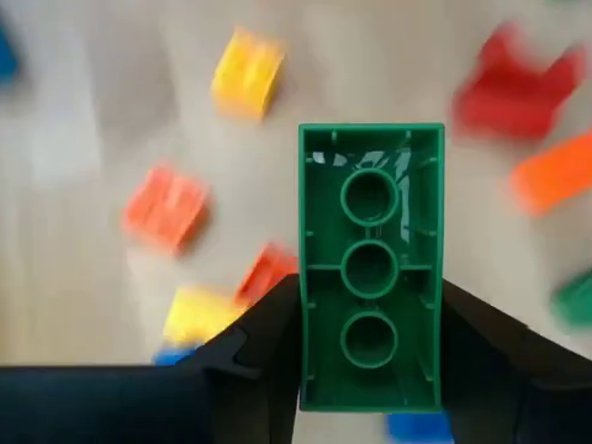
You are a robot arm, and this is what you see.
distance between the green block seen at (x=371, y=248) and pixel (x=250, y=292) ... 11.7 centimeters
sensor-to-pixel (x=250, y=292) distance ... 19.5 centimeters
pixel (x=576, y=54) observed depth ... 25.0 centimeters
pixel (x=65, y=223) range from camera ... 21.6 centimeters
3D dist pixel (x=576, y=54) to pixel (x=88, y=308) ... 32.9 centimeters
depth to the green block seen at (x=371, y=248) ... 8.9 centimeters
